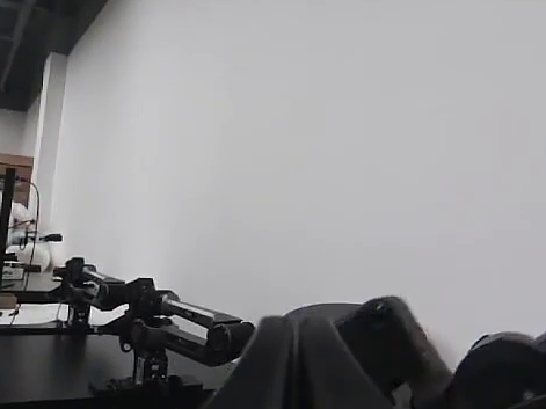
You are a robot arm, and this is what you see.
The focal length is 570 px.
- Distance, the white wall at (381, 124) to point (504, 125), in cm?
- 31.1 cm
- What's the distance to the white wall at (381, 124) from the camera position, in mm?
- 1221 mm
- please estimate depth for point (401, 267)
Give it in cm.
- 112.0 cm
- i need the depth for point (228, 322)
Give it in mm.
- 1226 mm
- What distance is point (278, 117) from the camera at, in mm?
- 1606 mm
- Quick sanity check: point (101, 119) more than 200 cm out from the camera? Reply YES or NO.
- YES
